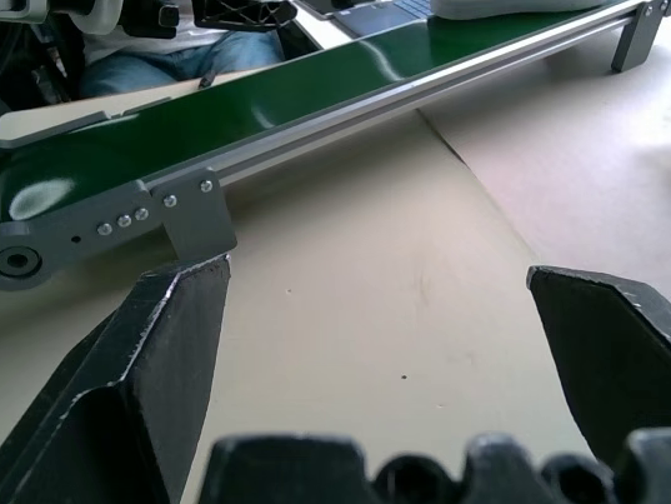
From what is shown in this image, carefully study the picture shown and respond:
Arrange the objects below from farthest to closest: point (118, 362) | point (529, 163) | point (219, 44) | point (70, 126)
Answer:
point (219, 44) > point (529, 163) > point (70, 126) > point (118, 362)

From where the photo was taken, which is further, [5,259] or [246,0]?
[246,0]

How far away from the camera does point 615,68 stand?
0.473m

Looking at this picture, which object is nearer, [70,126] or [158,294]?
[158,294]

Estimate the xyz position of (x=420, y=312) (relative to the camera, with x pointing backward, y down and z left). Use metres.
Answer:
(-0.291, 0.035, -0.051)

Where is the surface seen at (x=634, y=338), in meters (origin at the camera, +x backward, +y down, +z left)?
(-0.070, 0.012, -0.043)

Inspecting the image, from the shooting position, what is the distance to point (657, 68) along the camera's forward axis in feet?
1.564

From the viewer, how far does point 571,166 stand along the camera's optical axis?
1.251 ft

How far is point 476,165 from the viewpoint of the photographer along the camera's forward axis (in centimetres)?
39.0

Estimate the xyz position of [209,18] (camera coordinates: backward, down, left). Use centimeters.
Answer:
(-34.2, -16.3, 8.7)

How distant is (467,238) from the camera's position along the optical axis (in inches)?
13.12

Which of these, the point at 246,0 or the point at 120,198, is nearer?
the point at 120,198

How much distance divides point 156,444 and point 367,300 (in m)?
0.238

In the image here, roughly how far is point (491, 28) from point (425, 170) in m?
0.113

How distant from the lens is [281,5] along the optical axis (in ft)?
1.234

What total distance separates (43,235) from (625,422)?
0.254 metres

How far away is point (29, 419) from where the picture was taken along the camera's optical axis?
2.22 inches

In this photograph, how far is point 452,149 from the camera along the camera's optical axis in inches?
16.02

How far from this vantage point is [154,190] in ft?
0.856

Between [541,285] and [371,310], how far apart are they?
0.645ft

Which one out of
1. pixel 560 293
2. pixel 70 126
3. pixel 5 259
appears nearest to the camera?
pixel 560 293

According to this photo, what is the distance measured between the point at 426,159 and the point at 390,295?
0.147m

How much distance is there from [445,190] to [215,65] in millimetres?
621
